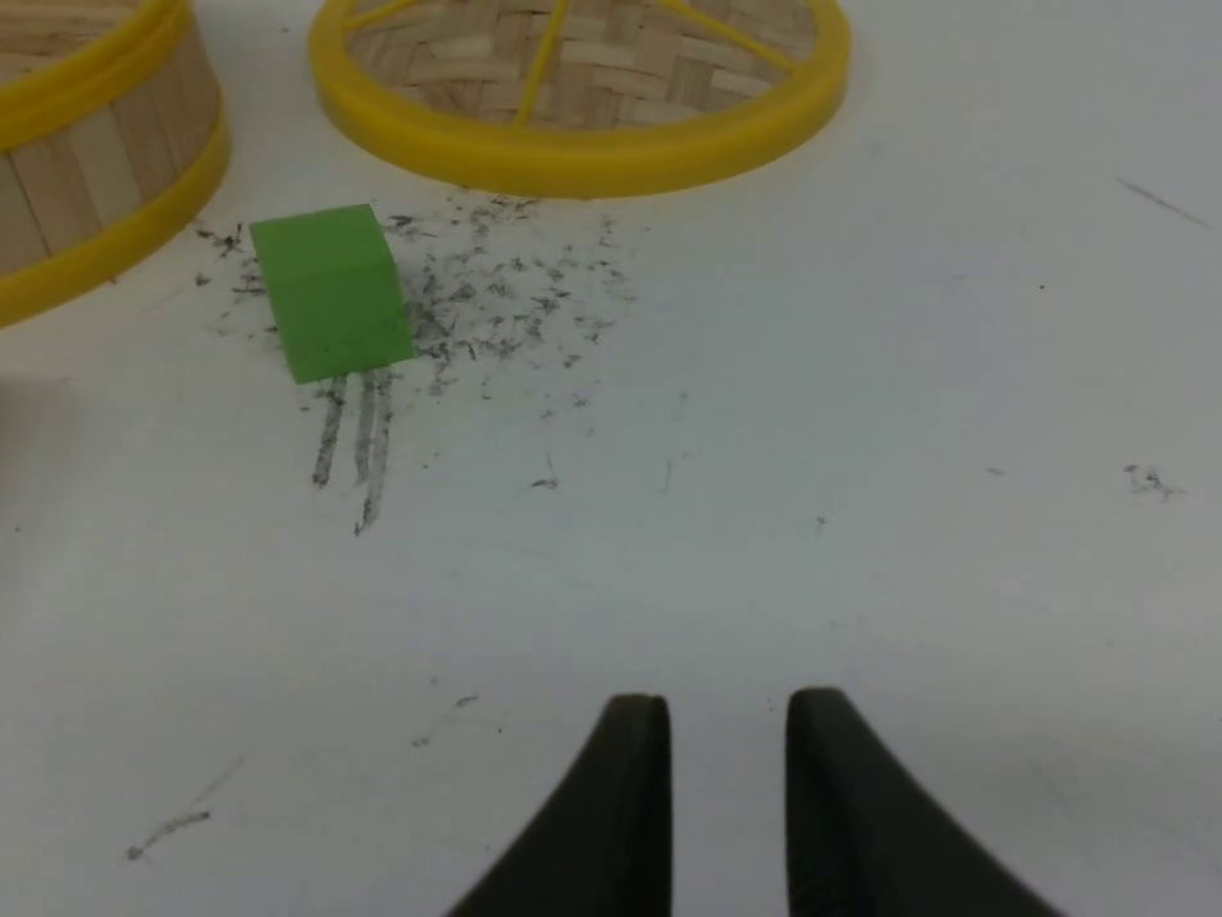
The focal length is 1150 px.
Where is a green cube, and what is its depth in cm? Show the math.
Location: (329, 271)
Endpoints: (313, 213), (354, 371)
Span in the image = √((354 − 313)² + (371 − 213)²) = 163 px
True span ≈ 4.6 cm
Depth = focal length × true span ÷ span in the image = 1150 × 4.6 ÷ 163 = 32.5 cm
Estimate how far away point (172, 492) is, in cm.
30.2
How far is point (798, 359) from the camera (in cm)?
34.4
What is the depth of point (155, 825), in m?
0.232
